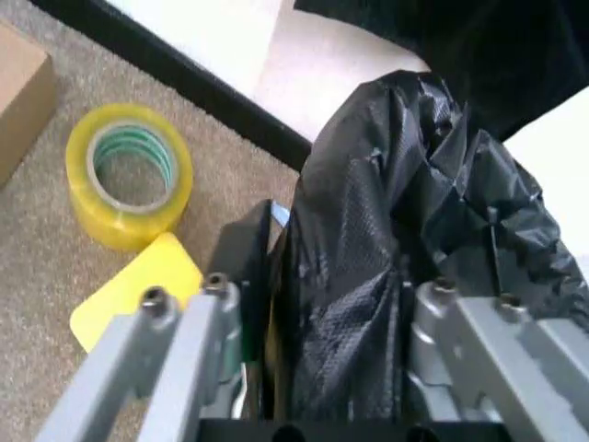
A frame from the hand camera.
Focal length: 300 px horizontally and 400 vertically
So how far away from us is the spot at pixel 40,303 in this picture in m? No need to be exact.
Roughly 0.27 m.
From where this photo was taken, how far away is the spot at pixel 17,273 in m? No need to be exact.
Roughly 0.27 m.
Depth of the spot at pixel 45,298 from the viewer in m? No need to be exact.
Roughly 0.27 m.
Tell me how far into the scene the spot at pixel 354,325 sits, measured from the camera. (Unit: m) No need to be exact.
Roughly 0.09 m.
Distance of the spot at pixel 180,271 from the lens in m? No need to be exact.
Roughly 0.32 m.
How far off is the spot at pixel 236,94 from whoever took this picture in m? No need to be exact.
Roughly 0.41 m.
What's the straight distance from the spot at pixel 17,273 over to the spot at pixel 334,222 in m? No need to be exact.
Roughly 0.31 m.
